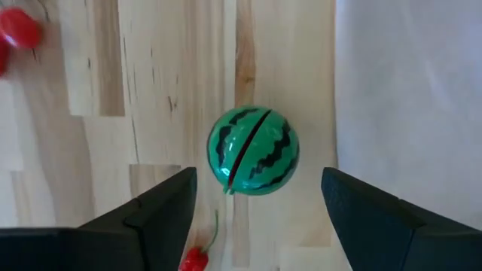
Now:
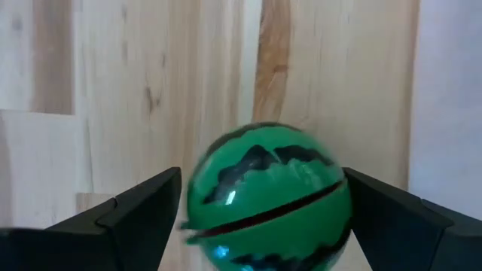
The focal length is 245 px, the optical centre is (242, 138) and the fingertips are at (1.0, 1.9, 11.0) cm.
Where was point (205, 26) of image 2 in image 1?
[201, 56]
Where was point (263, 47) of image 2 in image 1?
[238, 67]
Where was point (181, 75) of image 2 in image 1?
[189, 87]
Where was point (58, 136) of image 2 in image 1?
[116, 130]
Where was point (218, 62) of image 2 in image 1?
[210, 76]
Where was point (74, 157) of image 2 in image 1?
[126, 142]
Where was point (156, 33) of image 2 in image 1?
[171, 62]
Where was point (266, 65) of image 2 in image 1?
[241, 78]
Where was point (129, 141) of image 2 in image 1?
[159, 129]
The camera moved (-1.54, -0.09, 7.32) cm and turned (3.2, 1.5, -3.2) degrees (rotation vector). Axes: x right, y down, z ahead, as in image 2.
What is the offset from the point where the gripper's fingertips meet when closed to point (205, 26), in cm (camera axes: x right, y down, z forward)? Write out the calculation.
In image 1: (201, 56)
Lens distortion: small
With the camera's turn undone = (201, 56) rotated by (-3.2, -1.5, 3.2) degrees = (199, 68)
Disparity in y = 68 - 26 = 42 px
Pixels from centre = 68 - 138 = -70 px
Depth = (focal length × move down - pixels from centre × move ahead) / disparity = (245 × (-0.09) - (-70) × 7.32) / 42 = (-22.05 - (-512.4)) / 42 = 490.35 / 42 = 11.7 cm
Right of the camera = (x - centre x) × depth / focal length = (205 - 242) × 11.7 / 245 = -1.8 cm
Down from the camera = (y - centre y) × depth / focal length = (26 - 138) × 11.7 / 245 = -5.3 cm
Offset = (right, down, depth) - fingertips = (-1.8, -5.3, 11.7) - (1.0, 1.9, 11.0) = (-2.8, -7.2, 0.7) cm
Would the fingertips close on that exact spot? no
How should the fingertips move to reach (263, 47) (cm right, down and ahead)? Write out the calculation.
In image 1: (238, 67)
Lens distortion: small
With the camera's turn undone = (238, 67) rotated by (-3.2, -1.5, 3.2) degrees = (235, 81)
Disparity in y = 81 - 47 = 34 px
Pixels from centre = 81 - 138 = -57 px
Depth = (focal length × move down - pixels from centre × move ahead) / disparity = (245 × (-0.09) - (-57) × 7.32) / 34 = (-22.05 - (-417.24)) / 34 = 395.19 / 34 = 11.6 cm
Right of the camera = (x - centre x) × depth / focal length = (263 - 242) × 11.6 / 245 = 1.0 cm
Down from the camera = (y - centre y) × depth / focal length = (47 - 138) × 11.6 / 245 = -4.3 cm
Offset = (right, down, depth) - fingertips = (1.0, -4.3, 11.6) - (1.0, 1.9, 11.0) = (0.0, -6.2, 0.6) cm
Would the fingertips close on that exact spot? no
